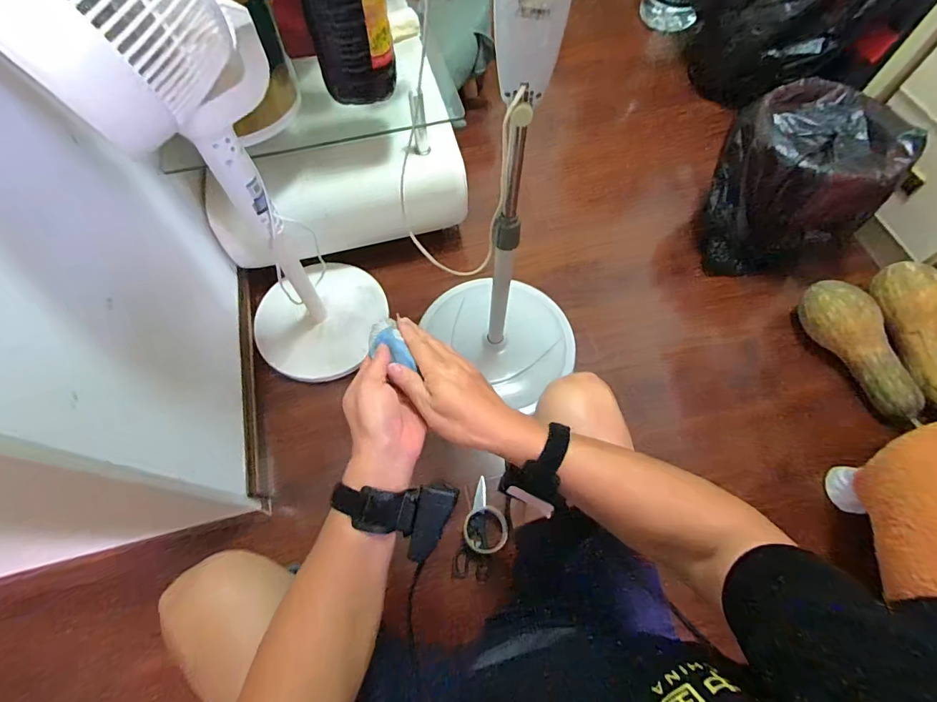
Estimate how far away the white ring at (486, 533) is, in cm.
87.8
